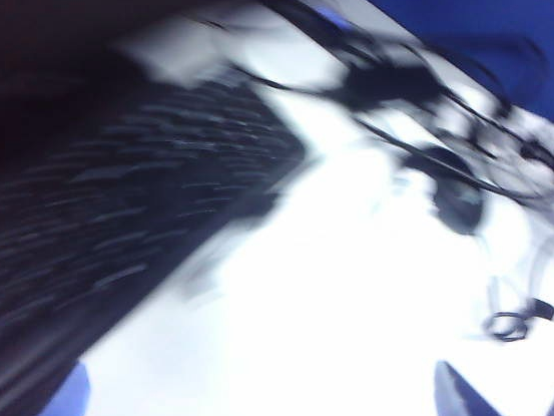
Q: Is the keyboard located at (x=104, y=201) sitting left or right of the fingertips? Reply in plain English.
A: To grasp the keyboard located at (x=104, y=201), the jaws have to slide left.
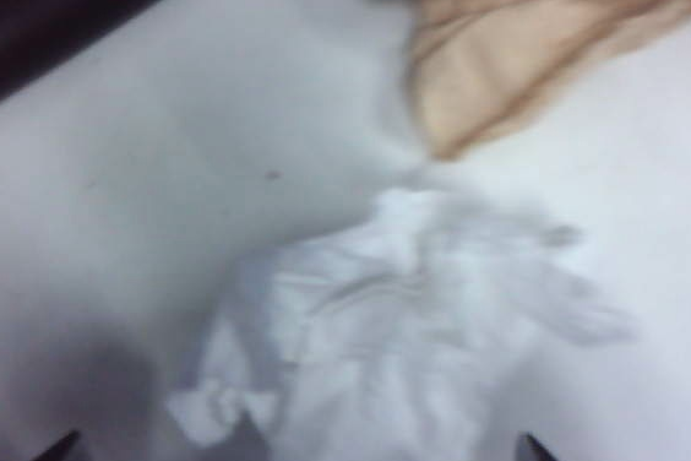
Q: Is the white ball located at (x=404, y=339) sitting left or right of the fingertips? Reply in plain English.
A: To grasp the white ball located at (x=404, y=339), the jaws have to slide right.
